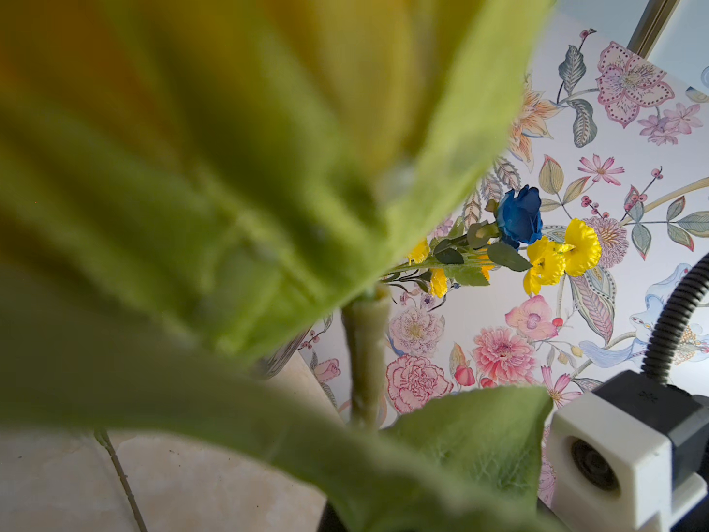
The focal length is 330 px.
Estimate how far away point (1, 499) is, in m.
0.226
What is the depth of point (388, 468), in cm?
7.9
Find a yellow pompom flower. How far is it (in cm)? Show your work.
Location: (583, 257)
Endpoints: (581, 274), (585, 223)
Span in pixels = √((585 − 581)² + (274 − 223)²) = 51 px
Actual span ≈ 6.6 cm
Distance = focal length × actual span ÷ span in pixels = 330 × 6.6 ÷ 51 = 42.7 cm
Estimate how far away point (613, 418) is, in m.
0.119
